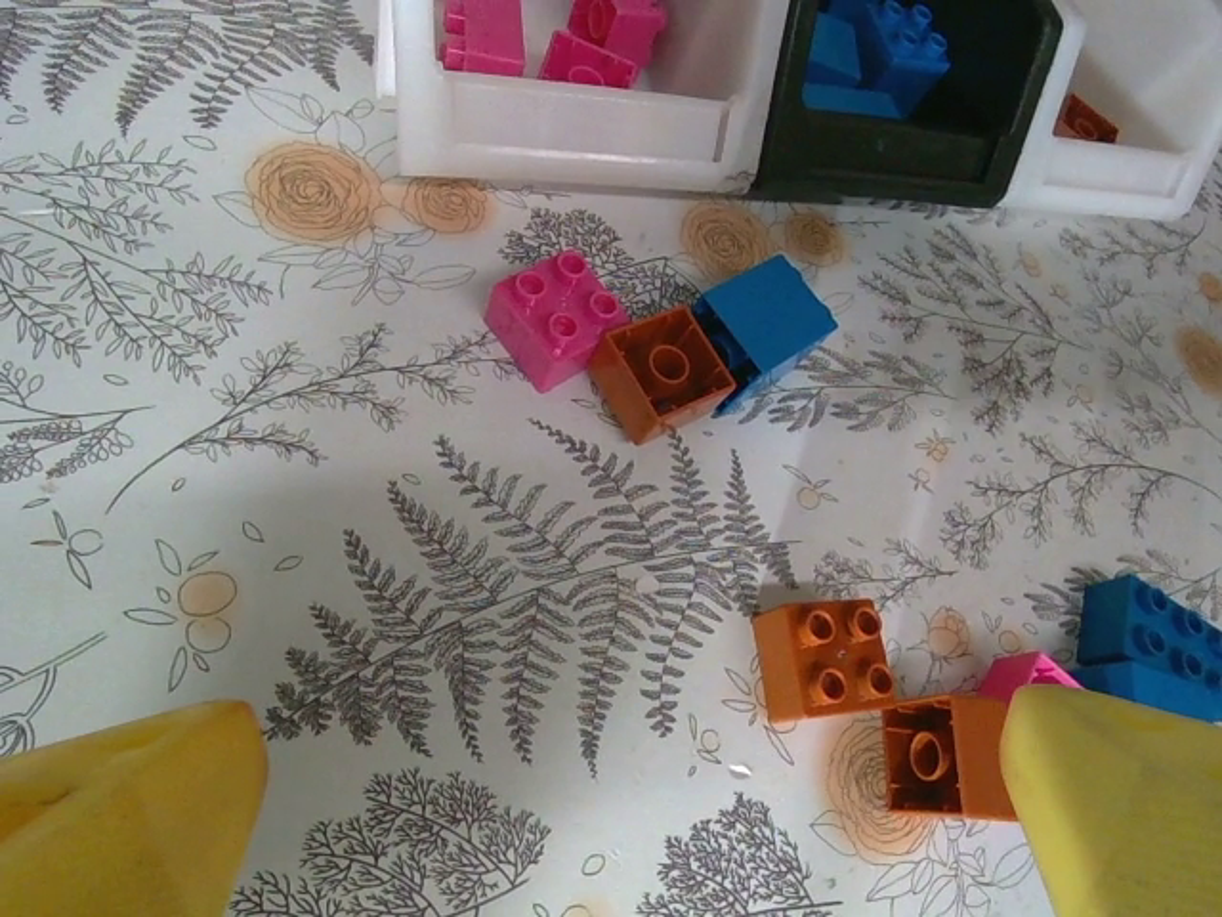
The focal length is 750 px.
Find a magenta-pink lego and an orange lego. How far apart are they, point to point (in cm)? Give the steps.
Magenta-pink lego: pixel (548, 314), depth: about 22.2 cm
Orange lego: pixel (825, 667), depth: about 20.8 cm
Difference across the image: about 12.9 cm
Depth difference = 22.2 - 20.8 = 1.4 cm
Straight-line distance = sqrt(difference across the image^2 + depth difference^2) = sqrt(12.9^2 + 1.4^2) = 13.0 cm
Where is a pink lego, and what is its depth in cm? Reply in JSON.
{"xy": [1045, 669], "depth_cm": 22.7}
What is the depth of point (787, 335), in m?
0.234
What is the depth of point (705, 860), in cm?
19.6
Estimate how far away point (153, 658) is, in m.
0.173
